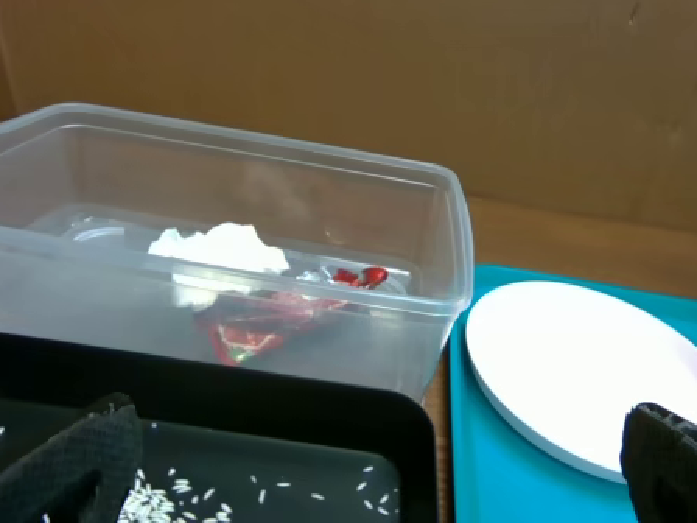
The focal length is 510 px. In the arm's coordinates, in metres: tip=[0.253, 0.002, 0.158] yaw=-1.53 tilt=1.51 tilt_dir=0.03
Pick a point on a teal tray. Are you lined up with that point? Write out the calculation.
Teal tray: pixel (518, 486)
Spot straight below the gripper: below the image
Gap right in the image ≈ 0.105 m
Gap up in the image ≈ 0.110 m
Image right, in the arm's axes = (cos(yaw), sin(yaw)) = (cos(-1.53), sin(-1.53)) = (0.041, -0.999)
Image up, in the arm's axes = (-sin(yaw), cos(yaw)) = (0.999, 0.041)
Move = gap right × image right + gap up × image up = 0.105 × (0.041, -0.999) + 0.110 × (0.999, 0.041) = (0.114, -0.100) m
Goal = tip + move = (0.253, 0.002) + (0.114, -0.100) = (0.367, -0.098) m
Distance to move = √(0.114² + (-0.100)²) = 0.152 m
Lined up (within 0.02 m)? 0.152 ≥ 0.02, so no
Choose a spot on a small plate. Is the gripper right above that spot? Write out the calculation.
Small plate: pixel (577, 357)
Spot straight below the gripper: below the image
Gap right in the image ≈ 0.173 m
Gap up in the image ≈ 0.219 m
Image right, in the arm's axes = (cos(yaw), sin(yaw)) = (cos(-1.53), sin(-1.53)) = (0.041, -0.999)
Image up, in the arm's axes = (-sin(yaw), cos(yaw)) = (0.999, 0.041)
Move = gap right × image right + gap up × image up = 0.173 × (0.041, -0.999) + 0.219 × (0.999, 0.041) = (0.226, -0.164) m
Goal = tip + move = (0.253, 0.002) + (0.226, -0.164) = (0.479, -0.162) m
Distance to move = √(0.226² + (-0.164)²) = 0.279 m
Lined up (within 0.02 m)? 0.279 ≥ 0.02, so no
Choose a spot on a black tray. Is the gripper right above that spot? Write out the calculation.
Black tray: pixel (252, 430)
Spot straight below the gripper: below the image
Gap right in the image ≈ -0.045 m
Gap up in the image ≈ 0.123 m
Image right, in the arm's axes = (cos(yaw), sin(yaw)) = (cos(-1.53), sin(-1.53)) = (0.041, -0.999)
Image up, in the arm's axes = (-sin(yaw), cos(yaw)) = (0.999, 0.041)
Move = gap right × image right + gap up × image up = -0.045 × (0.041, -0.999) + 0.123 × (0.999, 0.041) = (0.121, 0.050) m
Goal = tip + move = (0.253, 0.002) + (0.121, 0.050) = (0.374, 0.052) m
Distance to move = √(0.121² + 0.050²) = 0.131 m
Lined up (within 0.02 m)? 0.131 ≥ 0.02, so no
